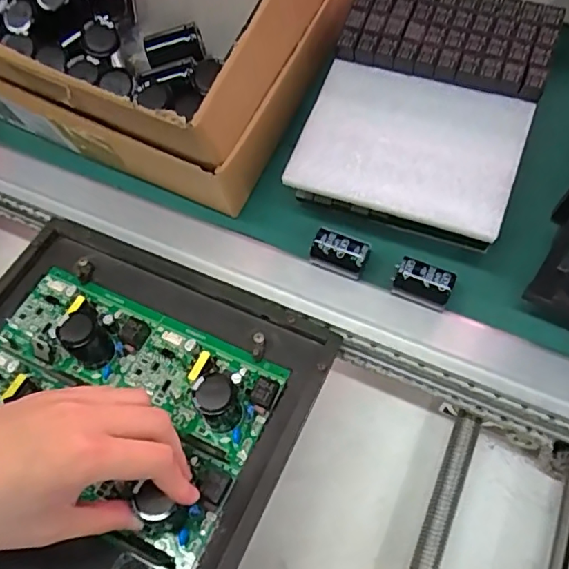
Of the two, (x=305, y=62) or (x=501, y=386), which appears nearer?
(x=501, y=386)

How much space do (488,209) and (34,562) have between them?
0.37 m

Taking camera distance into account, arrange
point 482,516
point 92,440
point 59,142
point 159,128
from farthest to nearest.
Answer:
1. point 59,142
2. point 482,516
3. point 159,128
4. point 92,440

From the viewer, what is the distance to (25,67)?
0.39m

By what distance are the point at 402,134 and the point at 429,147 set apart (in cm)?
2.3

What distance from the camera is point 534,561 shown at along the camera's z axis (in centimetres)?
42.9

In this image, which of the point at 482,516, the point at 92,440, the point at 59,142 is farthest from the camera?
the point at 59,142

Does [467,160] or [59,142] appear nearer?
[467,160]

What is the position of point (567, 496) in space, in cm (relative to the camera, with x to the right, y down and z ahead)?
(22.1, 16.6, 42.5)

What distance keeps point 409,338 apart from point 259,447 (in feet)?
0.44

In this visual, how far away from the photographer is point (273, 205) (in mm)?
462

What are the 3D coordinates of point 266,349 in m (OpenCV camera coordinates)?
(-0.014, 0.049, 0.409)

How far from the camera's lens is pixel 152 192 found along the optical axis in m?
0.48

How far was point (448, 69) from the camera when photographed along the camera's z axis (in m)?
0.41

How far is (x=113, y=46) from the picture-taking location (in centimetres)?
40.6

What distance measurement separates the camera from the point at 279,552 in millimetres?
436

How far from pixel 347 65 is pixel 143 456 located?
1.073 feet

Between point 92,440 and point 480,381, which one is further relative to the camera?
point 480,381

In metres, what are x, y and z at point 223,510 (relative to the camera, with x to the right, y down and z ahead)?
(-0.040, 0.147, 0.353)

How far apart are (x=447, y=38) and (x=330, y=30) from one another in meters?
0.10

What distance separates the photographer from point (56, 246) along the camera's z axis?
45.8 cm

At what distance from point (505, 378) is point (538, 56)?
0.774ft

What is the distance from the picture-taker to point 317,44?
1.500 ft
